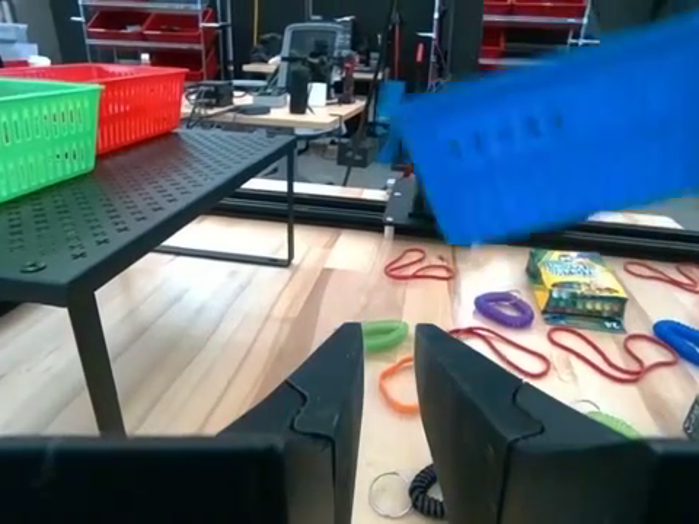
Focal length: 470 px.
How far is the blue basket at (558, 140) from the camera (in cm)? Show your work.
True size ≈ 5.9 cm
Opposite edges: (559, 54), (603, 208)
Apparent size = √((603 - 559)² + (208 - 54)²) = 160 px
Depth = focal length × true size / apparent size = 470 × 5.9 / 160 = 17.3 cm
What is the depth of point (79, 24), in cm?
434.5
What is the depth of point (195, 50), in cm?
428.9
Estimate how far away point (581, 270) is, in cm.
47.3
